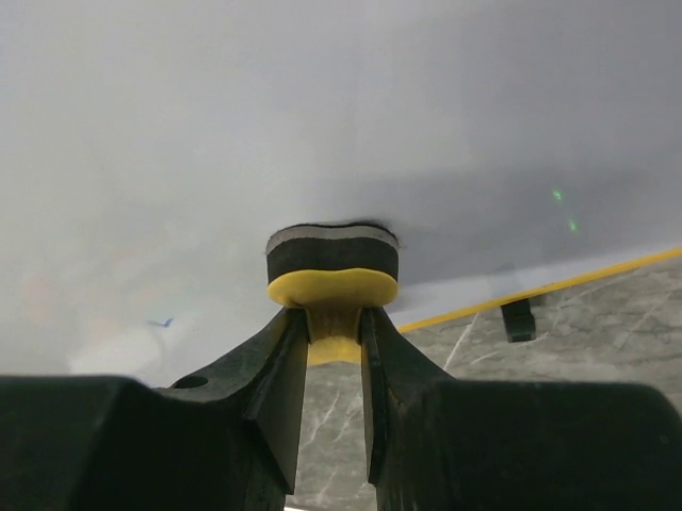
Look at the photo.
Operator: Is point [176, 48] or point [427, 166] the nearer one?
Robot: point [176, 48]
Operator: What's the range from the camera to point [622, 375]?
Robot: roughly 8.9 in
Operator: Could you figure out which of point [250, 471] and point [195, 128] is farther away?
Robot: point [195, 128]
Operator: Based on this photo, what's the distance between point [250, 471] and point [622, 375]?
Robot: roughly 9.1 in
